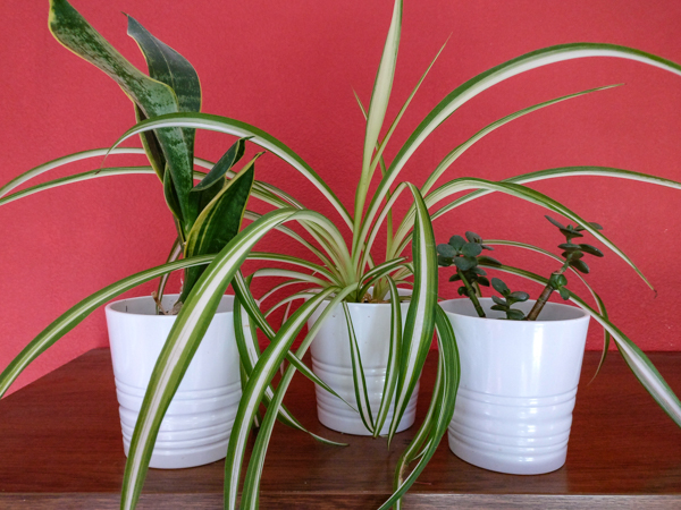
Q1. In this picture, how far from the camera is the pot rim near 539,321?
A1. Roughly 48.7 cm.

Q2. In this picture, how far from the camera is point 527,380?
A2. Roughly 48.4 cm.

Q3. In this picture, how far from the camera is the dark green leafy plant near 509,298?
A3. Roughly 50.8 cm.

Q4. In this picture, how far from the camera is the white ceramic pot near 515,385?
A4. Roughly 48.6 cm.

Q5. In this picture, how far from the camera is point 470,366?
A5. Roughly 50.2 cm.

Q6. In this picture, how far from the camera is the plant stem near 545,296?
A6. Roughly 52.9 cm.

